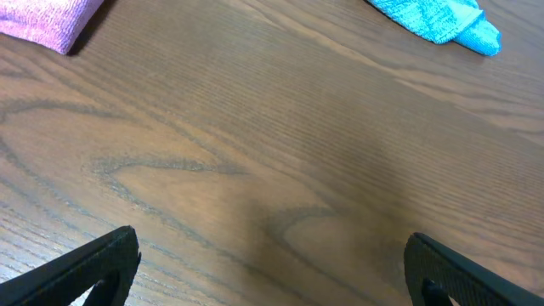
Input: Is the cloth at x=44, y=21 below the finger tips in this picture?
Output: No.
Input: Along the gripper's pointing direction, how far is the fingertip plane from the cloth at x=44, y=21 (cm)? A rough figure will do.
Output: 18 cm or so.
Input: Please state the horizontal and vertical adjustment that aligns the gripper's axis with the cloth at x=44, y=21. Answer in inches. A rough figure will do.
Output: Shift 8 in to the left and 3 in up.
